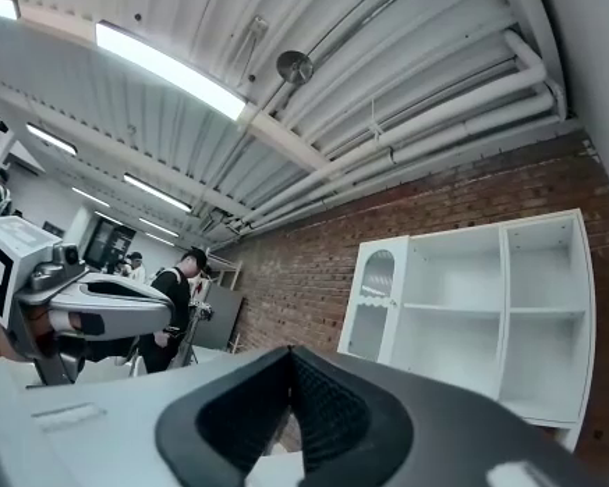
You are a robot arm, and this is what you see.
Measure how far the surface at (289,237) and the surface at (300,330) are from each other. Measure in m. Leave out the unit. -> 1.21
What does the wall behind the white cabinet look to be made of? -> It looks to be made of reddish-brown bricks.
Judge whether the door @ (371,301) lies more than 0.62 m away from the camera. -> yes
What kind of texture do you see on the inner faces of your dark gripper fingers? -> A fine, ridged or grid-like texture
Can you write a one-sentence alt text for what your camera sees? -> A tilted wide-angle view from a gripper shows an indoor workspace with a white shelving unit, people and robotic equipment.
